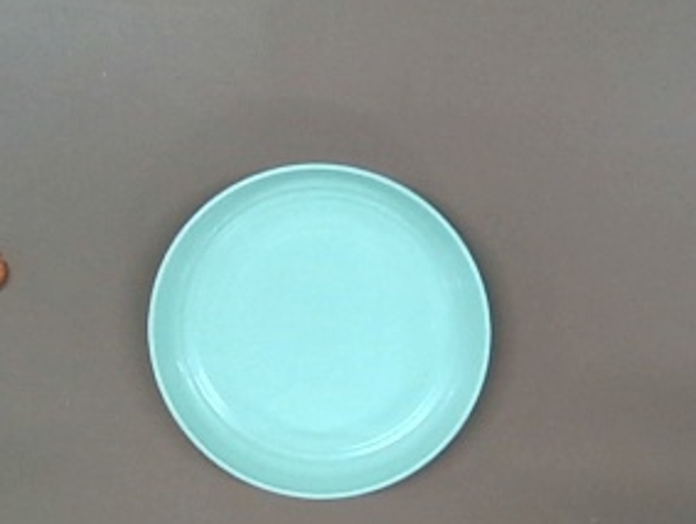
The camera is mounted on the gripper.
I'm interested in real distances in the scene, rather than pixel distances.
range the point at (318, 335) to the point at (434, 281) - 0.077 metres.
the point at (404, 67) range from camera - 0.557 metres.
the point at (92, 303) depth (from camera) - 0.587 metres.
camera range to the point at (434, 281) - 0.562 metres.
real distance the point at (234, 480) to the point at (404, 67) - 0.273 metres.
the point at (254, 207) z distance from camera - 0.558 metres.
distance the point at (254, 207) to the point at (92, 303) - 0.120 metres.
